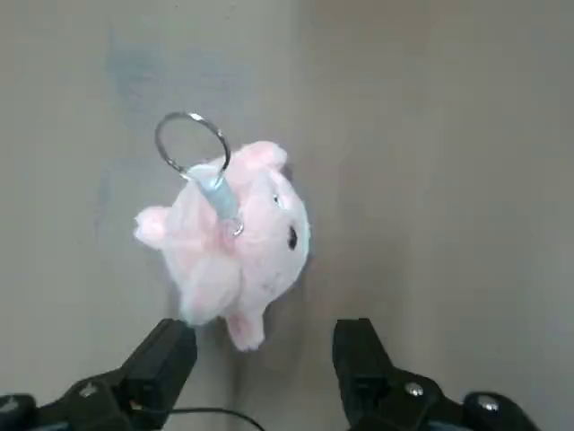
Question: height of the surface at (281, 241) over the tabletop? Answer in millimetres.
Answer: 66 mm

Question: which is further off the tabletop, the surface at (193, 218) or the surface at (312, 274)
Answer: the surface at (193, 218)

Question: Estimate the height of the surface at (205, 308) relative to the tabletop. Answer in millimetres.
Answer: 88 mm

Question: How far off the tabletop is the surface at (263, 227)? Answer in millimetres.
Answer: 72 mm

